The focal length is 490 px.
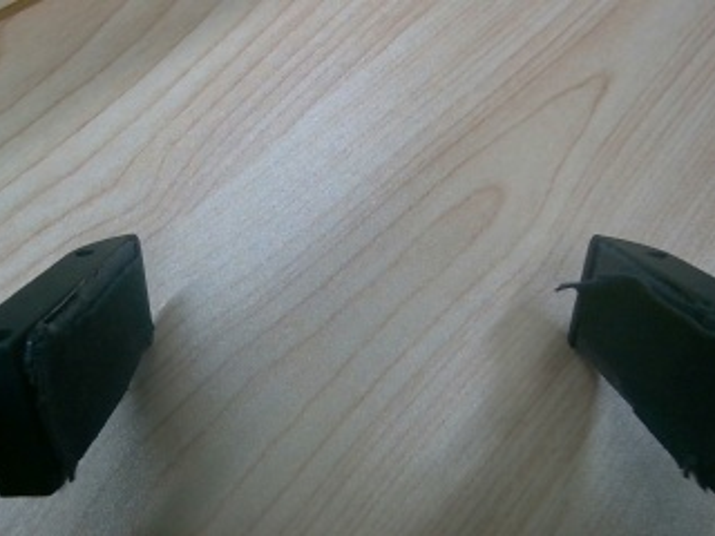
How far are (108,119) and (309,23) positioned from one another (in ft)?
0.198

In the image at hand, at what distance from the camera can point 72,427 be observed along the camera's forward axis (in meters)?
0.063

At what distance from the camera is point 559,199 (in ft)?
0.379

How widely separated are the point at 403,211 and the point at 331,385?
43 mm

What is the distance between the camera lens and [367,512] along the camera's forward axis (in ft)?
0.284

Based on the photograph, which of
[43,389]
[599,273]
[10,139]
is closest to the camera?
[43,389]

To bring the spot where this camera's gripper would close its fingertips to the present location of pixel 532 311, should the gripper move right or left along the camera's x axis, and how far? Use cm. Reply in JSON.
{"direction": "right", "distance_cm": 3.4}

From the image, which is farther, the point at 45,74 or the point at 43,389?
the point at 45,74

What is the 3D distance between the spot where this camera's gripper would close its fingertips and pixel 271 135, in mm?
42

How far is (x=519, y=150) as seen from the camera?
0.121m

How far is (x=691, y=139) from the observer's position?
0.125 meters

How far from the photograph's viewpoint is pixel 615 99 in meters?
0.129

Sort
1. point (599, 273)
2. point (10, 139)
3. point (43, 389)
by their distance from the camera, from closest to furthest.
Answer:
point (43, 389), point (599, 273), point (10, 139)

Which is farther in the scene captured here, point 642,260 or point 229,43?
point 229,43

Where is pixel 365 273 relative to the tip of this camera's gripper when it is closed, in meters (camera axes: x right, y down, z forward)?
(-0.001, -0.001, -0.007)

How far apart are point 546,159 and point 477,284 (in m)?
0.039

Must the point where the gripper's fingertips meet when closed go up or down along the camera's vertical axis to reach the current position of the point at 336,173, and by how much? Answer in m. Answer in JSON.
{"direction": "up", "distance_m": 0.024}

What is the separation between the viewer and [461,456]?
91 millimetres

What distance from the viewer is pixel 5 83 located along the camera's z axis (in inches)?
4.71

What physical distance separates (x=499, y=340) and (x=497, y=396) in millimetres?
11

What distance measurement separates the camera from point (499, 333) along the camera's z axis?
0.333 ft

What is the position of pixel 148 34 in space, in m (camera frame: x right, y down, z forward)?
(-0.058, -0.064, 0.129)

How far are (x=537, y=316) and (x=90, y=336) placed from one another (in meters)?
0.084

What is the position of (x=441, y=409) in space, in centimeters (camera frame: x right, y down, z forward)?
(1.6, 2.7, 9.5)

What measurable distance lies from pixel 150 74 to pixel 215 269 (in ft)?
0.196

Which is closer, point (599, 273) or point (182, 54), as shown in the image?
point (599, 273)

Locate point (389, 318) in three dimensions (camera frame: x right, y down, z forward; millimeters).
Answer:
(7, 10, 101)
